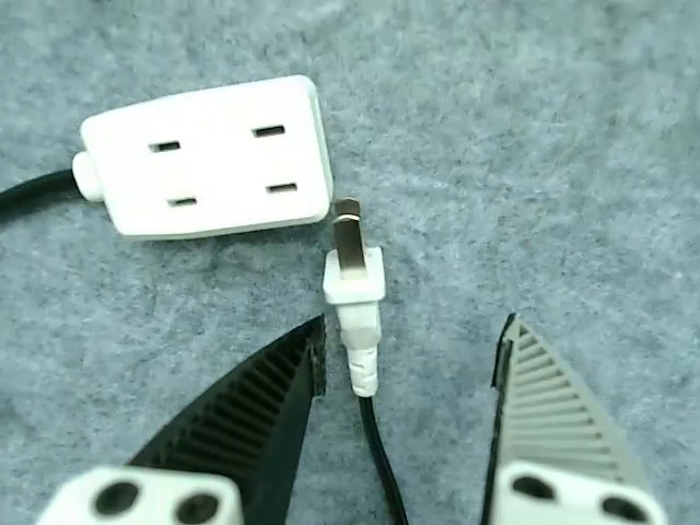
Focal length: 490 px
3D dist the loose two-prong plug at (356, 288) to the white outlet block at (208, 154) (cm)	4.6
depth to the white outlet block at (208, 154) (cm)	11.2
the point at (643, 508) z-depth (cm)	7.1
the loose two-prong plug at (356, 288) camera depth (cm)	12.1
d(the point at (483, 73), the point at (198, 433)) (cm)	11.1
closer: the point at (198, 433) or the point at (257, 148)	point at (198, 433)
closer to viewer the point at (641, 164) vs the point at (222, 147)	point at (222, 147)
